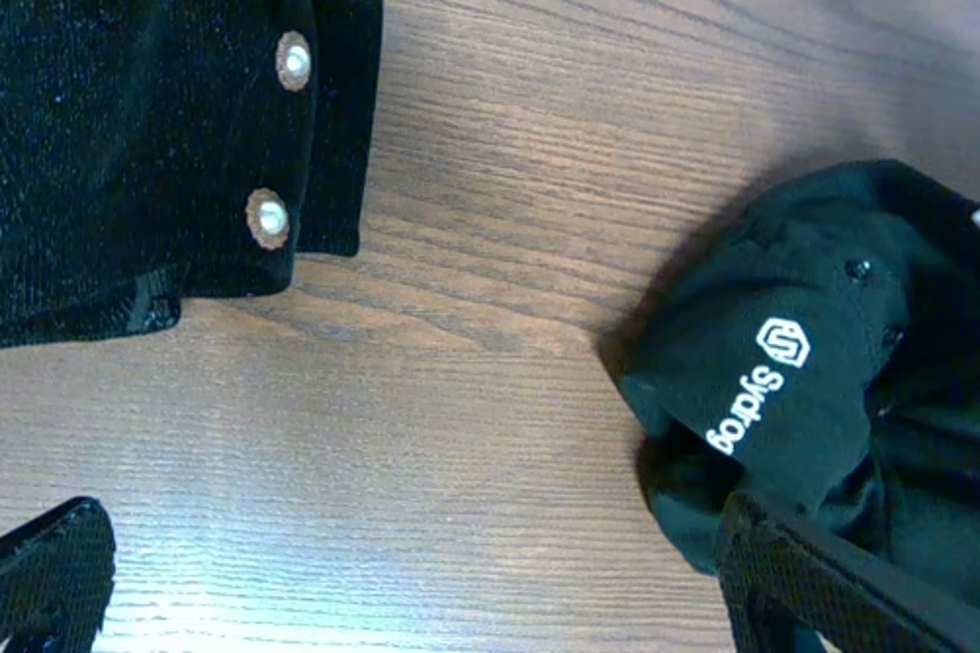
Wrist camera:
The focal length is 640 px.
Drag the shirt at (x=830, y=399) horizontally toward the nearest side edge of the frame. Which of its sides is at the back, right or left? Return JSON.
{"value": "left"}
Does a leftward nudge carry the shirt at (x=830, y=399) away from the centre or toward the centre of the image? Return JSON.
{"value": "toward the centre"}
